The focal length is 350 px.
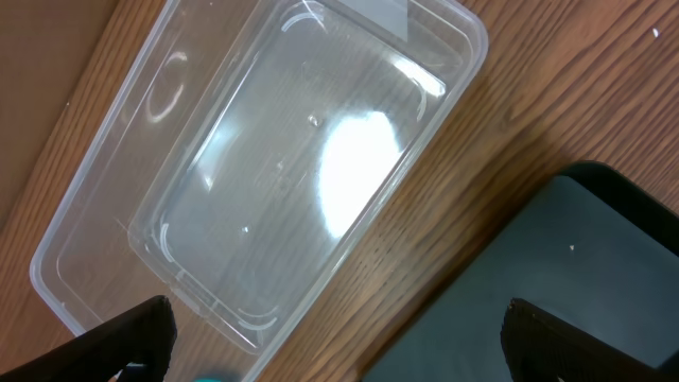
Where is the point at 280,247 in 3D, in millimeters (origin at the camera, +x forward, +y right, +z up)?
(317, -51, -54)

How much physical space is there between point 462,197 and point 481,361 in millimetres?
137

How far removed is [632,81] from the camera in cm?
24.8

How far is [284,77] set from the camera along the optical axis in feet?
1.005

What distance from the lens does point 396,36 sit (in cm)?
28.3

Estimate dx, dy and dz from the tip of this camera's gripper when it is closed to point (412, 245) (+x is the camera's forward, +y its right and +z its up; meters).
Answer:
(0.199, 0.065, -0.013)

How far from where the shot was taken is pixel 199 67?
1.069ft

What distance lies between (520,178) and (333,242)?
16.2cm

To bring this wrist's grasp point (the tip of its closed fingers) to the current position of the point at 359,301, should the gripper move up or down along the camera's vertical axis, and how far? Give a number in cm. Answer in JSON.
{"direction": "down", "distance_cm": 6.5}

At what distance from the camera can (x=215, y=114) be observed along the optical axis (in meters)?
0.324

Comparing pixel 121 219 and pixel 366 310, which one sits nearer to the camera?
pixel 366 310

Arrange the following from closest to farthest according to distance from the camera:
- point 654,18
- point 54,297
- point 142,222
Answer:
point 654,18
point 142,222
point 54,297

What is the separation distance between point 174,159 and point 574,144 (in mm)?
350

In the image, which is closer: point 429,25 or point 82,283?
point 429,25

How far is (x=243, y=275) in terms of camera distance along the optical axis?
32.8 centimetres

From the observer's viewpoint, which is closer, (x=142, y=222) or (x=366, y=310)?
(x=366, y=310)

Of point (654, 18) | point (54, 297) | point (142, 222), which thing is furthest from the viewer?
point (54, 297)

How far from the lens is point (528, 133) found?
0.876 ft

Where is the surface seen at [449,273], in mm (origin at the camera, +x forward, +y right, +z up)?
(289, 95, -70)

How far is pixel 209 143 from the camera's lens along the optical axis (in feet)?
1.074

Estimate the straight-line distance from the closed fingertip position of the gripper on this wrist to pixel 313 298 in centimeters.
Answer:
23.0

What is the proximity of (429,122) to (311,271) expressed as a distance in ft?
0.541

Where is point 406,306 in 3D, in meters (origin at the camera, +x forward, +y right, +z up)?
(0.299, 0.061, -0.101)

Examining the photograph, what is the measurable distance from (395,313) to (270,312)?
0.117 metres

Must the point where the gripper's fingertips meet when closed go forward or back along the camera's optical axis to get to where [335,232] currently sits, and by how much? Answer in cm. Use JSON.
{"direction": "forward", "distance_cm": 21.0}

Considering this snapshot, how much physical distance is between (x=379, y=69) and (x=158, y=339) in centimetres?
25.6

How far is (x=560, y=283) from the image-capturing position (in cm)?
26.7
